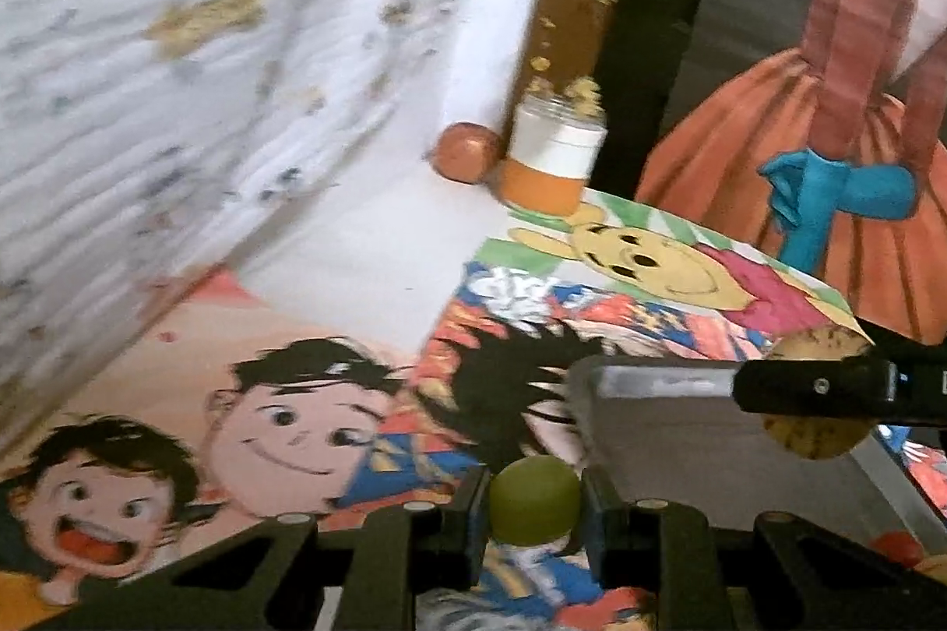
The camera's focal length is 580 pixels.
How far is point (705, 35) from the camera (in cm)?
68.4
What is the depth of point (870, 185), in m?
0.72
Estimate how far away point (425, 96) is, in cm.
51.5
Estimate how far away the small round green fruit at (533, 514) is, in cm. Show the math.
Real size ≈ 2.3 cm
Opposite edges: (533, 456), (533, 546)
Size in pixels = 546 - 456 = 90 px
Distance from the camera = focal length × real size / size in pixels = 580 × 2.3 / 90 = 14.8 cm
